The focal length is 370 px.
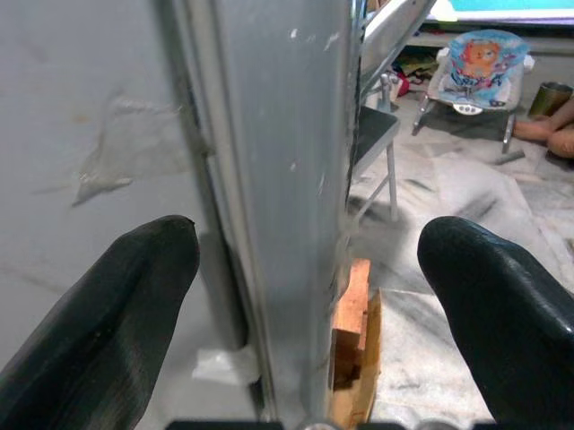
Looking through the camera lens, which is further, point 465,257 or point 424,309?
point 424,309

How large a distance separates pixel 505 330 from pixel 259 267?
8.4 cm

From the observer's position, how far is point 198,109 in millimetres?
94

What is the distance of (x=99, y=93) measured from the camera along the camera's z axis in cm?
9.5

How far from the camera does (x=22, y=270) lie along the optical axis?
0.382ft

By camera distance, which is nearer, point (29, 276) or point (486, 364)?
point (486, 364)

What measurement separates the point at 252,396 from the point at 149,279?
0.154 metres

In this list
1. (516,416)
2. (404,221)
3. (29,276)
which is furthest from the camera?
(404,221)

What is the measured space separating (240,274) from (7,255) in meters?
0.073

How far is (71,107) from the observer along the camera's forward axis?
0.098 metres

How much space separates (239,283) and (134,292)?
0.244 ft

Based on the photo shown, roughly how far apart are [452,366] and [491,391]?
90.6 centimetres

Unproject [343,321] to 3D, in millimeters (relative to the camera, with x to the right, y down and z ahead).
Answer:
(108, 218, 750)

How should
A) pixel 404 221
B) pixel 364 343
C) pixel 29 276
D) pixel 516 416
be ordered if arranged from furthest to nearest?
pixel 404 221 → pixel 364 343 → pixel 29 276 → pixel 516 416

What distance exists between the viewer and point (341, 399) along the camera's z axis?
31.27 inches

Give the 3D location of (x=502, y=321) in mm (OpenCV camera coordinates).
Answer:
(40, 20, 69)

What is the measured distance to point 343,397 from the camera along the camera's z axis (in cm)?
79.8

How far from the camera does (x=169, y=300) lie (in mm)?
84

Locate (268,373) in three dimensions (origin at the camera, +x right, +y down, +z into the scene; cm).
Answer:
(-1.2, 8.2, 18.9)

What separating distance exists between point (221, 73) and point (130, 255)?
47 mm

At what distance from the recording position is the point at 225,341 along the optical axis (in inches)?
6.41

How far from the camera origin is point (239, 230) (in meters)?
0.121
